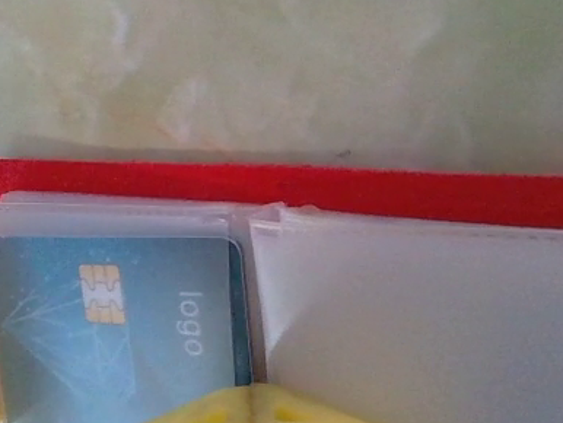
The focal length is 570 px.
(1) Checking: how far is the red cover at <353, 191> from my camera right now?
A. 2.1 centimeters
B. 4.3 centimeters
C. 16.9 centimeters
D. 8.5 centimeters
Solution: D. 8.5 centimeters
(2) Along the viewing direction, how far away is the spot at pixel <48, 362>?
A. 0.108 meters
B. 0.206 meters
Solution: A. 0.108 meters
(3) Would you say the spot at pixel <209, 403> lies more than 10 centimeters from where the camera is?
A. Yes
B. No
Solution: B. No
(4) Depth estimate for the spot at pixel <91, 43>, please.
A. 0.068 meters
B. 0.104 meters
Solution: B. 0.104 meters
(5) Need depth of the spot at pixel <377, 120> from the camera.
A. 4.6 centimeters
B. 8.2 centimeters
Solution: B. 8.2 centimeters
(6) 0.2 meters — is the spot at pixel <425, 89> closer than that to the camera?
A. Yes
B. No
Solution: A. Yes
